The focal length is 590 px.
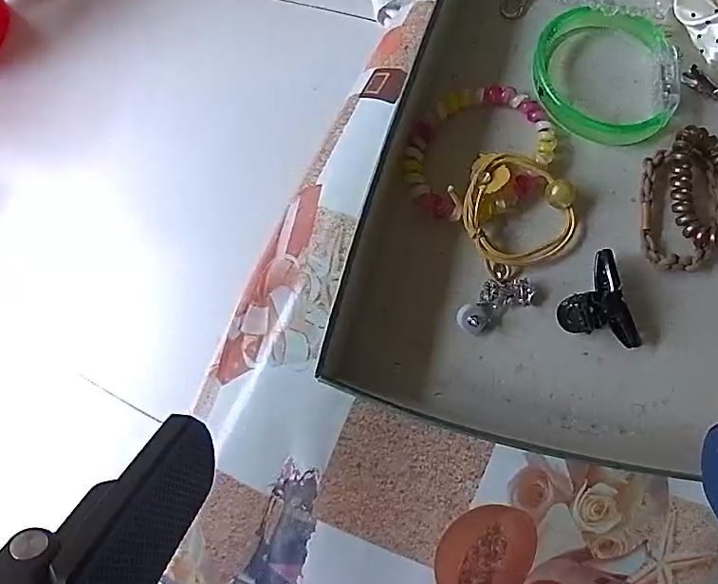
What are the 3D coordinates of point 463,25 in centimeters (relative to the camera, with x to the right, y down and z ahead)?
(5.1, -13.8, 27.8)

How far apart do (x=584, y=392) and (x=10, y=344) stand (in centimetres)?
103.9

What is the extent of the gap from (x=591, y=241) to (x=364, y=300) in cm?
10.5

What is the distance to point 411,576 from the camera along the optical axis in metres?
0.237

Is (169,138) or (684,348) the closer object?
(684,348)

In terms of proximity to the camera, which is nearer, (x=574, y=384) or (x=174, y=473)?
(x=174, y=473)

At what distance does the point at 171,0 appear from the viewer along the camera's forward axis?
1046 mm

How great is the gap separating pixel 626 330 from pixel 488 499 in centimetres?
9.4

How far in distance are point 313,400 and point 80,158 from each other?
0.955 metres

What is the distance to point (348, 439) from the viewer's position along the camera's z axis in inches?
9.96

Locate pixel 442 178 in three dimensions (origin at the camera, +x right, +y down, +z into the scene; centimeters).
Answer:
(3.8, -5.2, 26.3)

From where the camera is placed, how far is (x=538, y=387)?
241 millimetres

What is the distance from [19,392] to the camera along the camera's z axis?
932mm

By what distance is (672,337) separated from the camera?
0.766 ft

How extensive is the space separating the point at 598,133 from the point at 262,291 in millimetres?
176

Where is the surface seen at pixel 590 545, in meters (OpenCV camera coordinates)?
(0.097, 0.114, 0.227)

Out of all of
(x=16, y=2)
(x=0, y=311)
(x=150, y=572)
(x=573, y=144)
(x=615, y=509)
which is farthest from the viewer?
(x=16, y=2)

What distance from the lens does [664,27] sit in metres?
0.261

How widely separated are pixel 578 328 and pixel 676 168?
9.0 cm

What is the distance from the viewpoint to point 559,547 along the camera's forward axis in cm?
22.9

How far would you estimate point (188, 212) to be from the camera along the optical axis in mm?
945

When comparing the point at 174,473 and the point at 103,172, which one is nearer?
the point at 174,473

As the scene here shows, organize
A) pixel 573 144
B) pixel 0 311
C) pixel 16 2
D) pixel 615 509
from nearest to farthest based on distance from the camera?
pixel 615 509 < pixel 573 144 < pixel 0 311 < pixel 16 2
